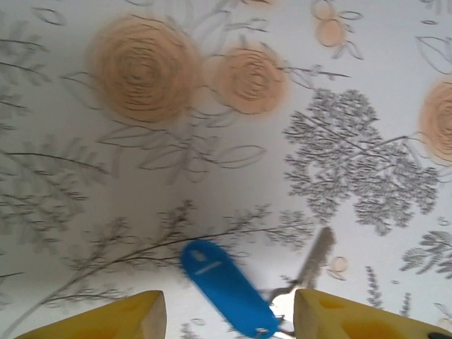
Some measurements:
Looking through the camera, the blue tag is about 12 centimetres away.
The distance from the camera to the small silvery key at pixel 282,296 is 14 centimetres.
Lengthwise, the blue tag comes in at around 5 centimetres.
Measured in 3D, the distance from the small silvery key at pixel 282,296 to the blue tag at pixel 207,263 is 4 centimetres.
